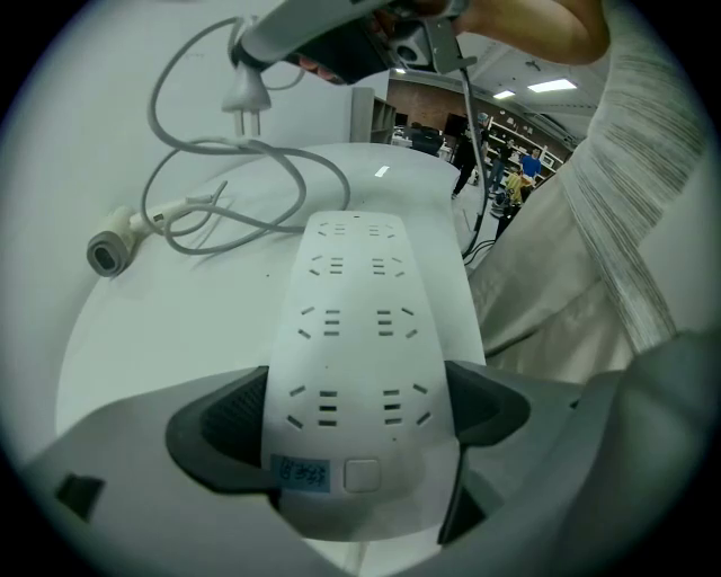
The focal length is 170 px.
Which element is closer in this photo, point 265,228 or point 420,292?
point 420,292

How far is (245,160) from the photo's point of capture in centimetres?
36.7

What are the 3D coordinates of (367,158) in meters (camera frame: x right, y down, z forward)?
(0.021, -0.352, 0.402)

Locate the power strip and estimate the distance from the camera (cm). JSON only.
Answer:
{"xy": [352, 294], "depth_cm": 10.3}

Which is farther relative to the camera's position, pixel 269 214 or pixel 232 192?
pixel 232 192

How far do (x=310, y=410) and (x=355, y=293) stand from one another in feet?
0.22

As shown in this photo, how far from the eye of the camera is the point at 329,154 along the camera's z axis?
0.41 metres

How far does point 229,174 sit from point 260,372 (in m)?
0.48

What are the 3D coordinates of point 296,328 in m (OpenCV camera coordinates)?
(-0.036, 0.024, 0.093)

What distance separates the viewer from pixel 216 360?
9.4 centimetres

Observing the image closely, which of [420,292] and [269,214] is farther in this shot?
[269,214]

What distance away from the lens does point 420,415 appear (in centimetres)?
6.9

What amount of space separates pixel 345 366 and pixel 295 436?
0.04m

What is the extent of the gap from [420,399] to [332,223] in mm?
133

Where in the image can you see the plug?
(246, 97)

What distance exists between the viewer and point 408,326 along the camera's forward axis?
0.316ft

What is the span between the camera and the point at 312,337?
90 millimetres

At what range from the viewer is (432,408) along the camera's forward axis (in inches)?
2.80

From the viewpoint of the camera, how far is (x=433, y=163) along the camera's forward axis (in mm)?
452
